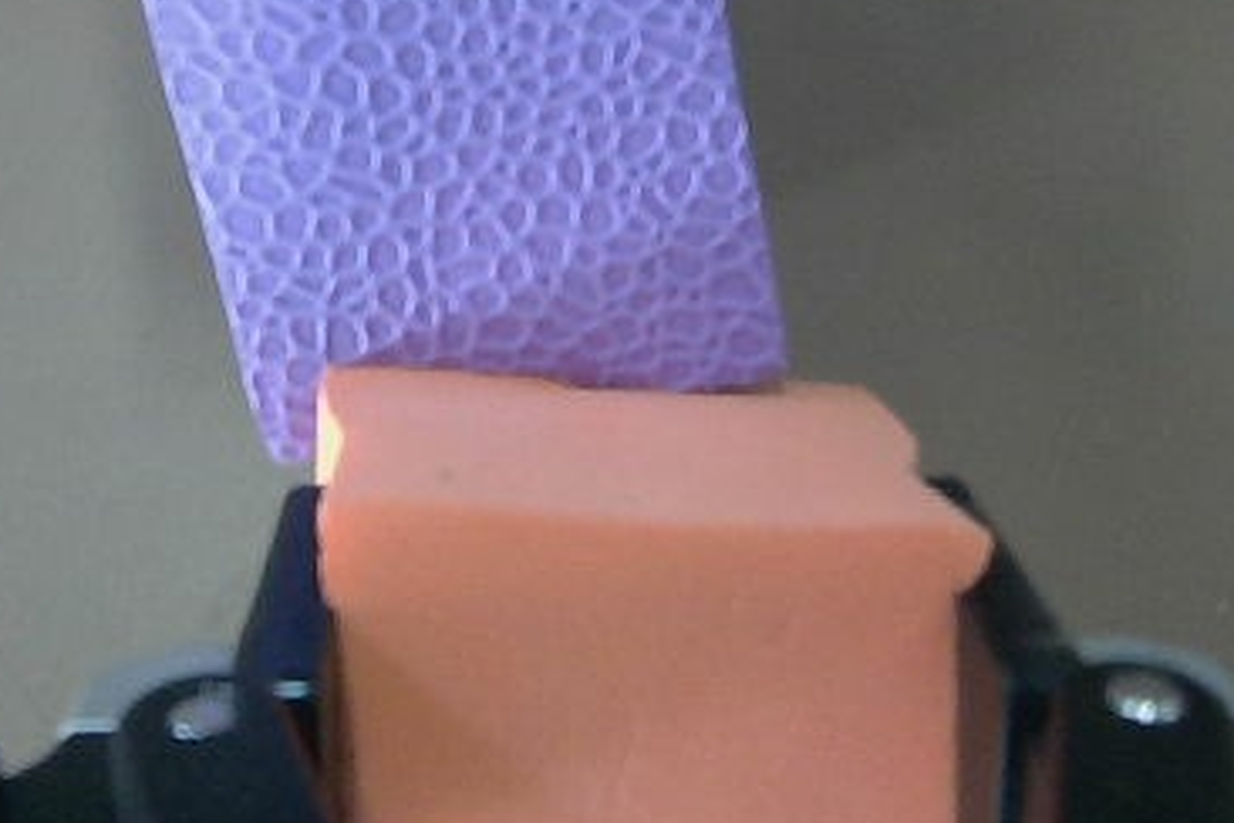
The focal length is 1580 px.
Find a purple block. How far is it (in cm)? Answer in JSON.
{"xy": [456, 106], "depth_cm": 17.2}
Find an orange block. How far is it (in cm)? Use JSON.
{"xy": [649, 622], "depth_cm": 12.8}
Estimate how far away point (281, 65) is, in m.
0.172
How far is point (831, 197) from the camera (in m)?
0.233
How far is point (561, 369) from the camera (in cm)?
17.5
